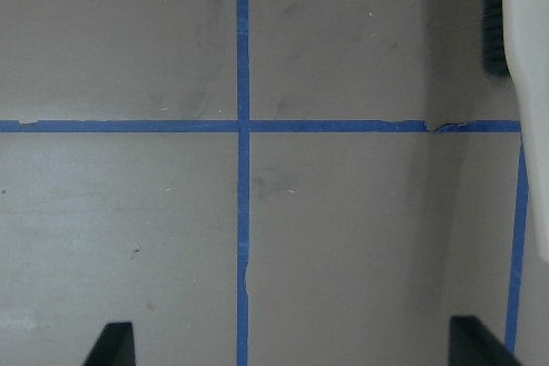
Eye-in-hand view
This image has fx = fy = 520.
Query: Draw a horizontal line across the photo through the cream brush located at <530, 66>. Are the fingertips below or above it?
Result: Below
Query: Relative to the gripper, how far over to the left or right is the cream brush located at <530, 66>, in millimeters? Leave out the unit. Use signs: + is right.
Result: +188
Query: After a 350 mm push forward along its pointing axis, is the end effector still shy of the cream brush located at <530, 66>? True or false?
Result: False
